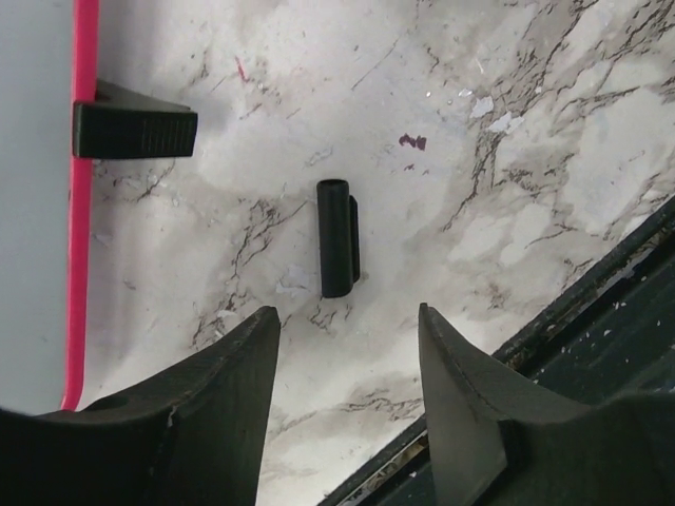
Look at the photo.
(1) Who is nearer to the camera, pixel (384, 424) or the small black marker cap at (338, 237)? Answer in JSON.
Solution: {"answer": "small black marker cap at (338, 237)"}
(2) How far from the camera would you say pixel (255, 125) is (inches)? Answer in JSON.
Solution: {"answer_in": 5.9}
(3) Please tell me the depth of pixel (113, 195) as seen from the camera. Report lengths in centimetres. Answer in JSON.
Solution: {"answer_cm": 15.6}
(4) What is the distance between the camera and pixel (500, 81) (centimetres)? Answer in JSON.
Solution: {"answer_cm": 15.1}
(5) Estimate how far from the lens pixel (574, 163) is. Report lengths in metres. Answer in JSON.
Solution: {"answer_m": 0.164}
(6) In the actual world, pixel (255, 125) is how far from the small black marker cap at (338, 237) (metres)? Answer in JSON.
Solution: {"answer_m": 0.045}
